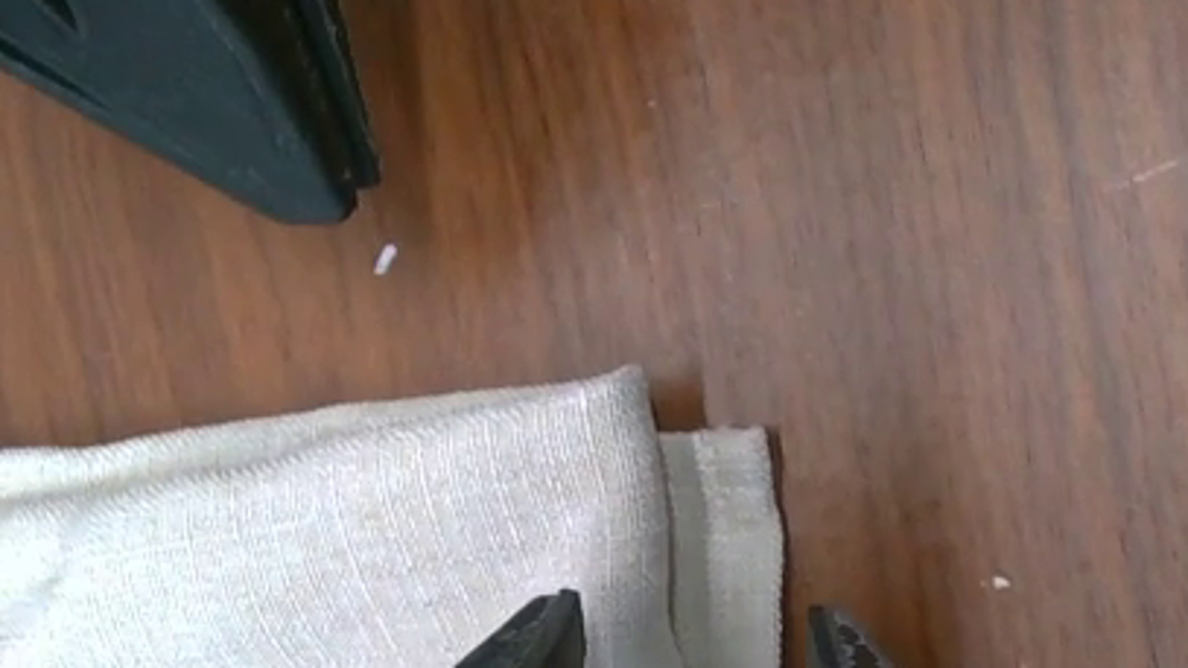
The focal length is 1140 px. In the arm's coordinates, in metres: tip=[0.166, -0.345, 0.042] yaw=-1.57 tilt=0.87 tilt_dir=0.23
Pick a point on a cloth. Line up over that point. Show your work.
Cloth: at (71, 651)
Spot straight below the gripper: (745, 604)
Gap right in the image ≈ -0.107 m
Gap up in the image ≈ -0.010 m
Image right, in the arm's axes = (cos(yaw), sin(yaw)) = (cos(-1.57), sin(-1.57)) = (0.001, -1.000)
Image up, in the arm's axes = (-sin(yaw), cos(yaw)) = (1.000, 0.001)
Move = gap right · image right + gap up · image up = -0.107 · (0.001, -1.000) + (-0.010) · (1.000, 0.001) = (-0.010, 0.107) m
New position = tip + move = (0.166, -0.345) + (-0.010, 0.107) = (0.156, -0.238) m
Length of the move = √((-0.010)² + 0.107²) = 0.107 m
Lined up to begin with (within 0.02 m)? 0.107 ≥ 0.02, so no
